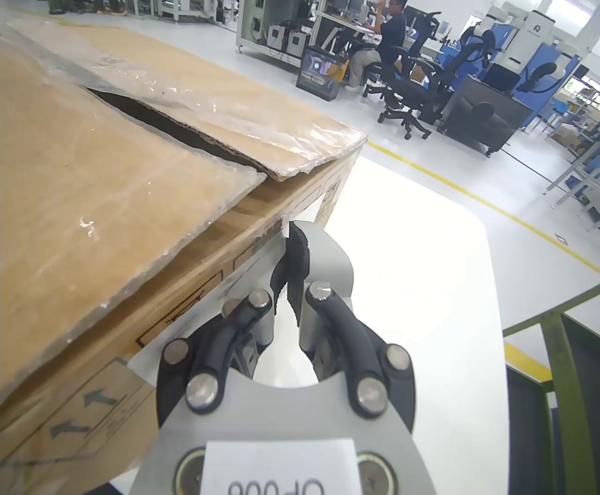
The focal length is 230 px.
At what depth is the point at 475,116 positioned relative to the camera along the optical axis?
2.456 meters

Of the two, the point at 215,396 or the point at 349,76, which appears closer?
the point at 215,396

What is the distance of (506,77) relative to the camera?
228.3 cm

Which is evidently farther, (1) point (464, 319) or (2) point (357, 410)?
(1) point (464, 319)

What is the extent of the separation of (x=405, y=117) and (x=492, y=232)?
1495 millimetres

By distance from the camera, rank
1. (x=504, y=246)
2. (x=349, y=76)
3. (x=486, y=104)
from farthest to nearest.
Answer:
1. (x=349, y=76)
2. (x=486, y=104)
3. (x=504, y=246)

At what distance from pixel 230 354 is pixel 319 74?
3.094 metres

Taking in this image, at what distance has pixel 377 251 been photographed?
325 mm

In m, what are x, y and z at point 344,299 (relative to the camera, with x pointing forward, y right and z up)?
(0.092, 0.022, -0.024)

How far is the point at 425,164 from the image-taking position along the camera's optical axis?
2.056 metres

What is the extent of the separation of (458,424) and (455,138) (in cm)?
349.7

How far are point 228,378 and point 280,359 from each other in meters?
0.166

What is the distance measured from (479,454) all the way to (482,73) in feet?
12.631

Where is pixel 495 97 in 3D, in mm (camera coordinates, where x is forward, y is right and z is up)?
(2287, 2313, 1604)

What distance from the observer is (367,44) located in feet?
8.594

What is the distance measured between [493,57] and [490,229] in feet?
7.815

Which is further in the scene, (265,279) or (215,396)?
(265,279)

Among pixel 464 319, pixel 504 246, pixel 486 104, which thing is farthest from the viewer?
pixel 486 104

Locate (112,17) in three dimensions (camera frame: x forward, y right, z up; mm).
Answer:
(3286, -2844, 3631)

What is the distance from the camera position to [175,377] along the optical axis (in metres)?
0.063

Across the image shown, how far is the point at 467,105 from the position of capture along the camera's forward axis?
244.8 centimetres

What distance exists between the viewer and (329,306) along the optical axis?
0.078 meters

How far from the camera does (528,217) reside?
6.289ft
